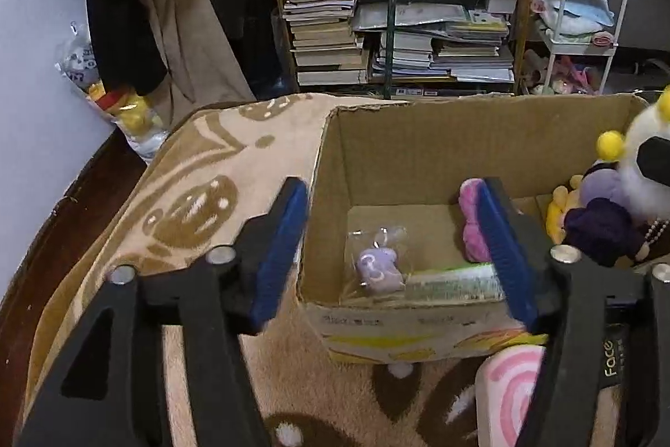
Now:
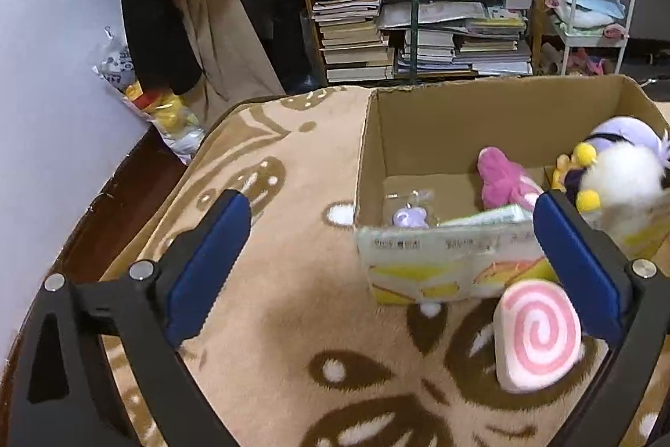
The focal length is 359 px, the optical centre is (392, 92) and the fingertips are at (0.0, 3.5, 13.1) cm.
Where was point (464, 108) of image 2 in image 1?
[442, 129]
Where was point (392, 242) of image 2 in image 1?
[348, 319]
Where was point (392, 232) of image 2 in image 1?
[345, 309]
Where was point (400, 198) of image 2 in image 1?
[365, 235]
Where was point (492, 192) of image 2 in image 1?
[475, 234]
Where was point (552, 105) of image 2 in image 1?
[550, 128]
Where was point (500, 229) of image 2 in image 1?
[486, 306]
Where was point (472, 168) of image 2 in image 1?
[452, 199]
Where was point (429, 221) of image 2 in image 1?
[400, 266]
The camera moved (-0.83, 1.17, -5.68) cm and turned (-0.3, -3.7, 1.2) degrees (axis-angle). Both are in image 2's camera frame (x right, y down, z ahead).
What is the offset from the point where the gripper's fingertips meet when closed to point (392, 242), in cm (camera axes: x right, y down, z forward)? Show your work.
Match in image 1: (348, 319)
Lens distortion: too large to triangulate
Estimated depth ≈ 18.5 cm
Right of the camera ≈ 0.0 cm
Down from the camera ≈ 8.2 cm
Offset = (right, down, depth) − fingertips = (0.0, 8.2, 18.5) − (0.0, 3.5, 13.1) = (0.0, 4.7, 5.4) cm
Between the fingers? no
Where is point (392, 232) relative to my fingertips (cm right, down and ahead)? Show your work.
Match in image 1: (345, 309)
Lens distortion: too large to triangulate
Estimated depth ≈ 18.0 cm
Right of the camera ≈ 0.0 cm
Down from the camera ≈ 7.4 cm
Offset = (right, down, depth) − fingertips = (0.0, 7.4, 18.0) − (0.0, 3.5, 13.1) = (0.0, 3.9, 4.9) cm
Between the fingers? no
